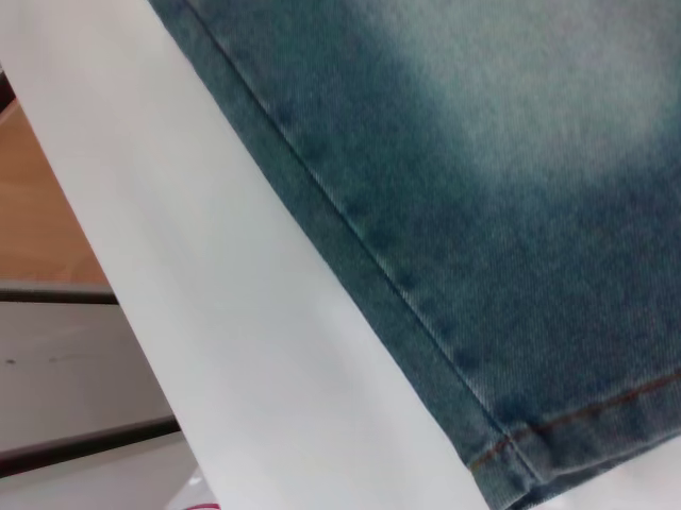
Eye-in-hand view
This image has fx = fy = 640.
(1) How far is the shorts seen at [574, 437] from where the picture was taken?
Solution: 21.3 centimetres
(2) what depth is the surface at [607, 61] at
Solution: 22.0 centimetres
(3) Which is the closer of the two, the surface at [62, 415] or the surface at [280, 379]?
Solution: the surface at [280, 379]
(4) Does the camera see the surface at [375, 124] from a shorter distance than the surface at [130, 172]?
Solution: yes
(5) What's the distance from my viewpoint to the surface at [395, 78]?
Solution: 25.0 centimetres
